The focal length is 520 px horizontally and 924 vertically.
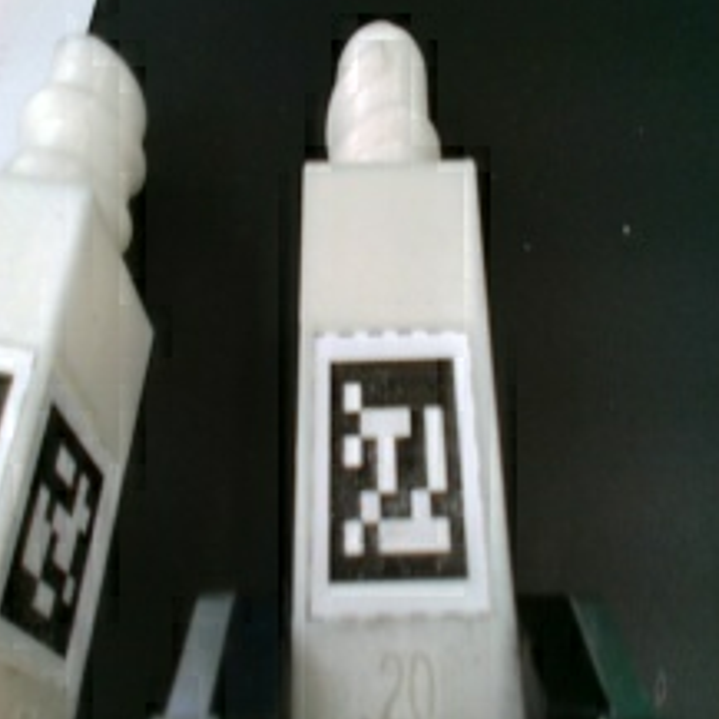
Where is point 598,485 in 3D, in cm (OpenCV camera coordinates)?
(4.9, 1.4, 10.7)

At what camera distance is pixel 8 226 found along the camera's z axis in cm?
9.0

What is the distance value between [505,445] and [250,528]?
54 mm

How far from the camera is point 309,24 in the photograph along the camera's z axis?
14.4 cm

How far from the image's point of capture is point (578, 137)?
0.432 feet

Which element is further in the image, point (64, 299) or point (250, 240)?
point (250, 240)

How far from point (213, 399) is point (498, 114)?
81 millimetres

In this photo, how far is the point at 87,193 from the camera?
92mm

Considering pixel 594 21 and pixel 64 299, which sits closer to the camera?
pixel 64 299

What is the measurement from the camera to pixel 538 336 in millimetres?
117

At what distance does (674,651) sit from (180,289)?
0.111m

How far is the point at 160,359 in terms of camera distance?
0.117 metres

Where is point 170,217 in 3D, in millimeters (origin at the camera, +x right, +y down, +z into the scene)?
(-46, -19, 127)

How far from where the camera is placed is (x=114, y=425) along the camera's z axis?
0.339 ft

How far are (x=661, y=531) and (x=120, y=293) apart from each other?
110mm

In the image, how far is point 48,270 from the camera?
0.088m

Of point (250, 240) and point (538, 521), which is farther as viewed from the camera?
point (250, 240)

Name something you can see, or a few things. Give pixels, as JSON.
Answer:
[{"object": "white leg", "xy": [392, 386]}]
